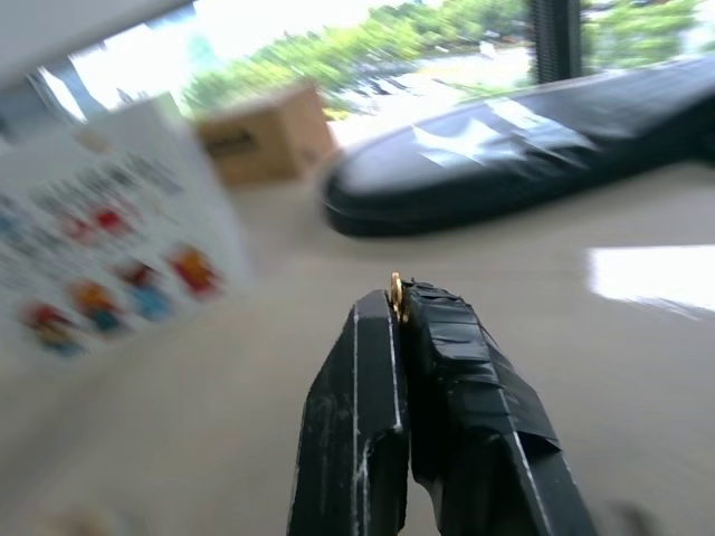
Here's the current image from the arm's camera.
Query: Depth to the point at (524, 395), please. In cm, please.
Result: The depth of the point at (524, 395) is 6.5 centimeters.
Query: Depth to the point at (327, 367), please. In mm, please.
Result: From the lens, the point at (327, 367) is about 74 millimeters away.
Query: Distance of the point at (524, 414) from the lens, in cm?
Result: The camera is separated from the point at (524, 414) by 6.2 centimeters.
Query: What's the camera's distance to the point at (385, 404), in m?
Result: Measured from the camera, the point at (385, 404) is 0.061 meters away.
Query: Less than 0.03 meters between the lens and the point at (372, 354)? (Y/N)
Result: N.
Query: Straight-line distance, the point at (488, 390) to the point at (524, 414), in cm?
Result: The point at (488, 390) and the point at (524, 414) are 0.6 centimeters apart.
